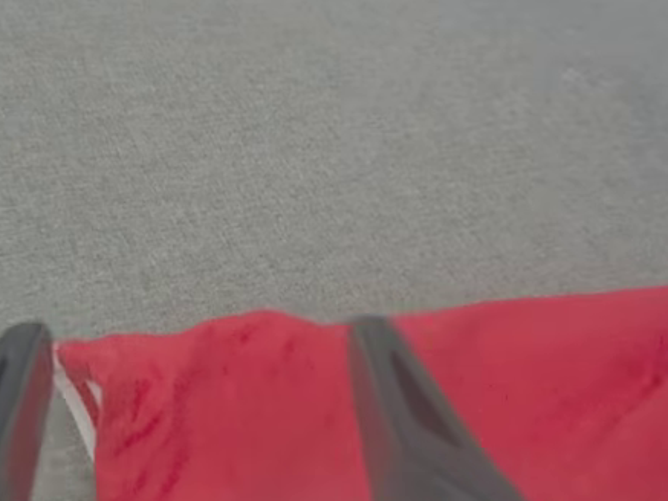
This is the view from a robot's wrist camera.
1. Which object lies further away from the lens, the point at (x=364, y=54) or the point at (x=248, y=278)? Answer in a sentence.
The point at (x=364, y=54) sits farther back.
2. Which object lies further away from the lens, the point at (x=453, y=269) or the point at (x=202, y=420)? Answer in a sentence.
The point at (x=453, y=269) sits farther back.
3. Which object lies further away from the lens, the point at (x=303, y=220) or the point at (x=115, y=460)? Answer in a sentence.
The point at (x=303, y=220) sits farther back.
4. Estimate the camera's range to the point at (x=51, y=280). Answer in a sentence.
The depth is 0.246 metres.
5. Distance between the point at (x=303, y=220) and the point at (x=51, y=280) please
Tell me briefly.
Somewhere around 0.100 metres.
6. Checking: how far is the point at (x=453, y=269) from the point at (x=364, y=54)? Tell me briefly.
Roughly 0.147 metres in a straight line.
